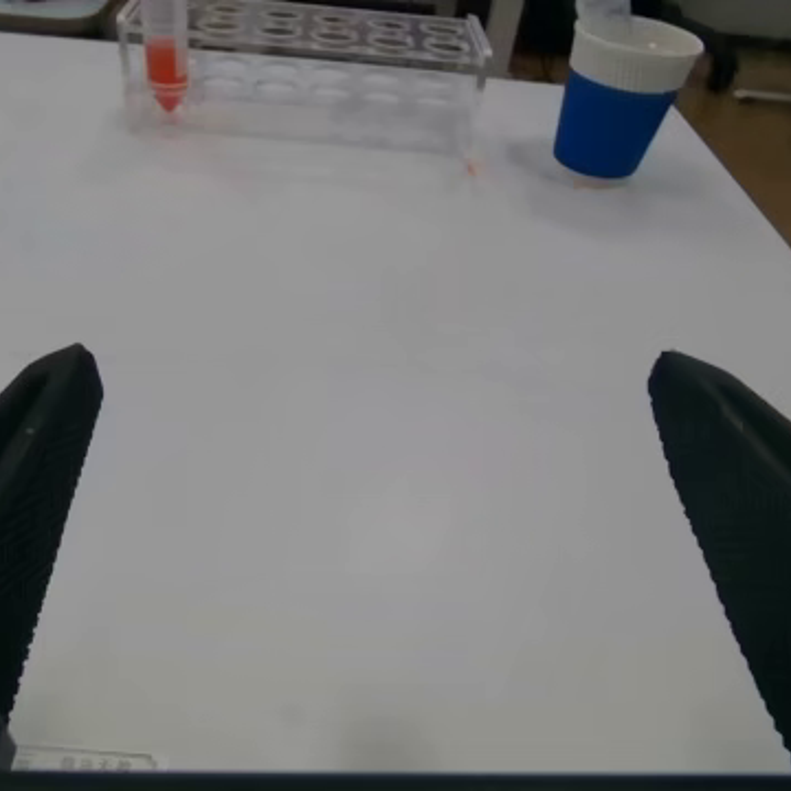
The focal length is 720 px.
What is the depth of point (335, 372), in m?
0.34
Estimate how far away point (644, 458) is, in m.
0.31
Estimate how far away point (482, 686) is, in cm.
23.3
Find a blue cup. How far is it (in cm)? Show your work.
Position in the image: (631, 58)
Edges: (565, 88), (668, 107)
Size in pixels = √((668 − 565)² + (107 − 88)²) = 105 px
Real size ≈ 6.5 cm
Depth = focal length × real size / size in pixels = 720 × 6.5 / 105 = 44.6 cm
